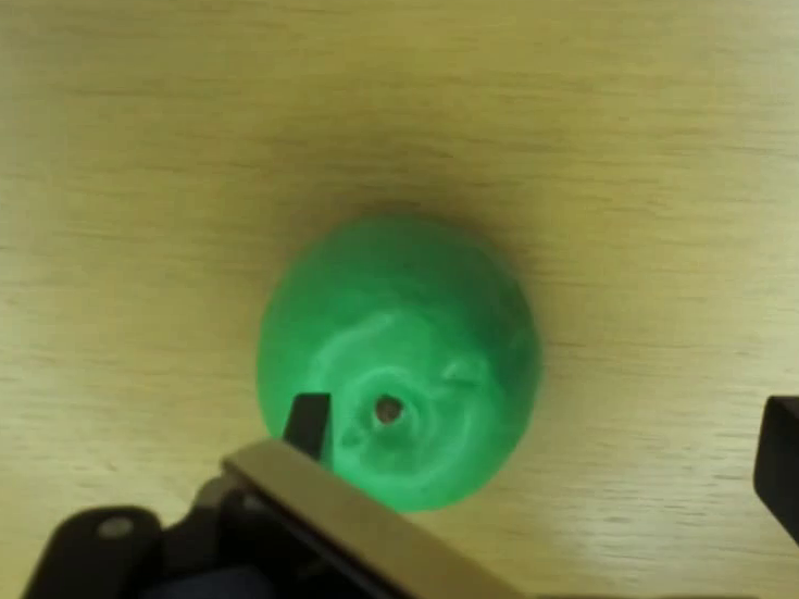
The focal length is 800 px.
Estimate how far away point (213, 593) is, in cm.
11.0
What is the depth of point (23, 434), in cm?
28.0
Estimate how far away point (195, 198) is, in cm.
24.8
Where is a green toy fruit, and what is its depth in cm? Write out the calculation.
Position in the image: (397, 331)
Opposite edges: (281, 282), (524, 429)
Apparent size = sqrt((524 - 281)**2 + (429 - 282)**2) = 284 px
True size ~ 7.1 cm
Distance from the camera = focal length * true size / apparent size = 800 * 7.1 / 284 = 20.0 cm
